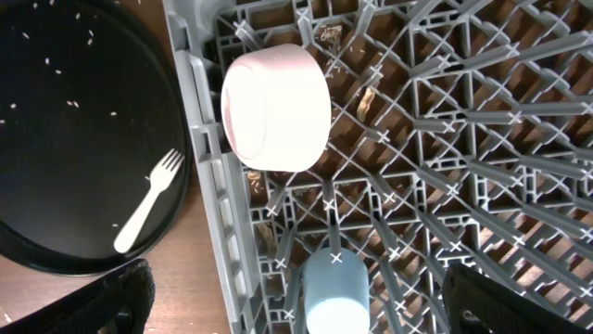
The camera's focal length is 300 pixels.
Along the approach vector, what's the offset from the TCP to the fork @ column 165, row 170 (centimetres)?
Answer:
26.2
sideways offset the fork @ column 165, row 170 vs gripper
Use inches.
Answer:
6.3 to the left
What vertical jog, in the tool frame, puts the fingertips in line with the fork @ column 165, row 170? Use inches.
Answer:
3.4 down
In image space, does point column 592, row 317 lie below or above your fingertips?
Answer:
below
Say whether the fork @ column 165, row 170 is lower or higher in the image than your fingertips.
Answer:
higher
